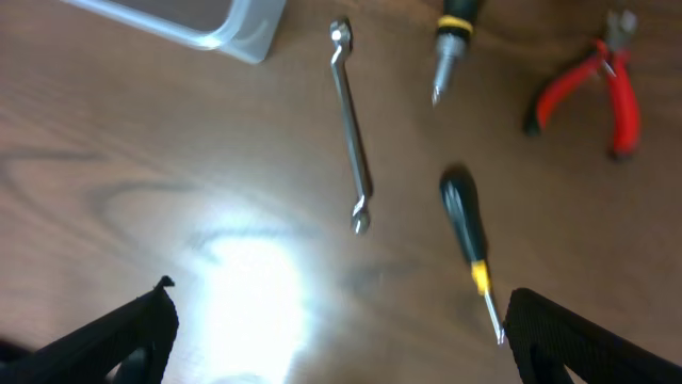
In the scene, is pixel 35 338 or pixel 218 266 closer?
pixel 218 266

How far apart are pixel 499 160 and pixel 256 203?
20.0cm

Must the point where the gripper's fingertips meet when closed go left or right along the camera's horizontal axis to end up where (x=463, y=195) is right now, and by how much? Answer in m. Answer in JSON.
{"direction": "right", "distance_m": 0.098}

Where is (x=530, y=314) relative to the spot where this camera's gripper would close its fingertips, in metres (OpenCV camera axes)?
(0.047, -0.004, -0.010)

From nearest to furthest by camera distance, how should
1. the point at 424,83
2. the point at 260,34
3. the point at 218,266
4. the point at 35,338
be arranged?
1. the point at 260,34
2. the point at 424,83
3. the point at 218,266
4. the point at 35,338

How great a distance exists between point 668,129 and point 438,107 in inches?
6.90

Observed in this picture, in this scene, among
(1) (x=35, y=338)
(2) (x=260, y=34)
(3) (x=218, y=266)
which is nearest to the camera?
(2) (x=260, y=34)

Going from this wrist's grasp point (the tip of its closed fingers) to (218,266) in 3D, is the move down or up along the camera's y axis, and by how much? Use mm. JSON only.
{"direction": "down", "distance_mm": 31}

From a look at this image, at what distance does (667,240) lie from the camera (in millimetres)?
272

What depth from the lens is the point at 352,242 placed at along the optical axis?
290 millimetres

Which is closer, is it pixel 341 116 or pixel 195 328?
pixel 341 116

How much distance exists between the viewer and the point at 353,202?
285mm

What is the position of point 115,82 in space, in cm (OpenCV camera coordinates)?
(-18.5, -9.0, 28.5)

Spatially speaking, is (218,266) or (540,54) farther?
(218,266)

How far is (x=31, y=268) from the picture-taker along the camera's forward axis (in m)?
0.312

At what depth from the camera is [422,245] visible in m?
0.286

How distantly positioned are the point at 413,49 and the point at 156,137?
0.222 meters

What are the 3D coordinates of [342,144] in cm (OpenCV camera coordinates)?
(0.4, -3.7, 28.0)

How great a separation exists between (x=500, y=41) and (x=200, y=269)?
30.8cm

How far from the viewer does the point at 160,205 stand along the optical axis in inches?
11.67

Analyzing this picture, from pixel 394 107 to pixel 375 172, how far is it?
0.054m

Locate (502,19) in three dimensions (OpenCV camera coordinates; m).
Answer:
(0.125, -0.130, 0.261)

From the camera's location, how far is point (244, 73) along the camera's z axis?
0.912 feet

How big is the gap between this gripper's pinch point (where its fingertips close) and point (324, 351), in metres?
0.235

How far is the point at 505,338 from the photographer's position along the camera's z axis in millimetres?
291

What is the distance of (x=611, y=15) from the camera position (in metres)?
0.255

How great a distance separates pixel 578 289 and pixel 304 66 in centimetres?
28.7
